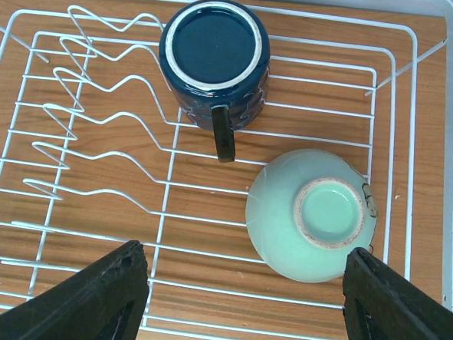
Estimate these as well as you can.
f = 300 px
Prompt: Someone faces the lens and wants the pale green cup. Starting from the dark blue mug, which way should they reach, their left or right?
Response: Left

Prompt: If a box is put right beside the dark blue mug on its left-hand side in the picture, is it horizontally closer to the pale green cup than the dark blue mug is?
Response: No

